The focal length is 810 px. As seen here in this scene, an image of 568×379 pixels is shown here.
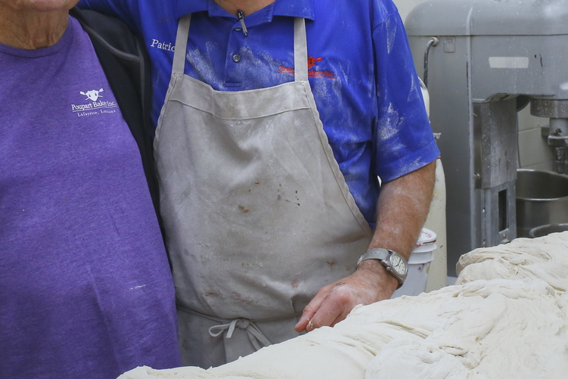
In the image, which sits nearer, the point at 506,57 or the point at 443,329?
the point at 443,329

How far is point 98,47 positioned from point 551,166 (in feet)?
12.9

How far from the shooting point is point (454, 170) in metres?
2.96

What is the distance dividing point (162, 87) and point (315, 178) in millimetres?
338

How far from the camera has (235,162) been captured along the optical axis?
1.51m

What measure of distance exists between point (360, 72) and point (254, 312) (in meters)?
0.49

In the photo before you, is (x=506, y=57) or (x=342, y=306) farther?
(x=506, y=57)

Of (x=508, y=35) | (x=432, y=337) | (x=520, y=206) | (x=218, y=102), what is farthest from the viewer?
(x=520, y=206)

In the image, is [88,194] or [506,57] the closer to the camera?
[88,194]

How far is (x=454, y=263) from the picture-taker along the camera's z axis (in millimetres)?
3089

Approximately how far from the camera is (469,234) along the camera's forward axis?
9.83 ft

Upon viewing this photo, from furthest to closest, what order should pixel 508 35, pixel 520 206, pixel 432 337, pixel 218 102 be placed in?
pixel 520 206 → pixel 508 35 → pixel 218 102 → pixel 432 337

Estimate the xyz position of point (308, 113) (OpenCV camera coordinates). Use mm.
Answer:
(44, -138, 1493)

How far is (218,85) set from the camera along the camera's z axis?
1.51 meters

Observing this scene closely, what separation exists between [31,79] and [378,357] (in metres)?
0.72

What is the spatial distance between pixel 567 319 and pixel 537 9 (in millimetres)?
1650

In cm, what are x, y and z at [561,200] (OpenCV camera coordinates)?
(108, 4, 340)

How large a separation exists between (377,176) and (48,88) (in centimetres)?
67

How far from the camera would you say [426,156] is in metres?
1.60

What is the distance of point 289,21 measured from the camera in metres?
1.52

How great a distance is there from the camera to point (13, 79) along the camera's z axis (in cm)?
133

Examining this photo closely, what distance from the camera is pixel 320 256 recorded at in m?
1.55

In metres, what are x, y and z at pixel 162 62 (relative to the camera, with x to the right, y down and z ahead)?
(-0.23, -0.24, 1.54)
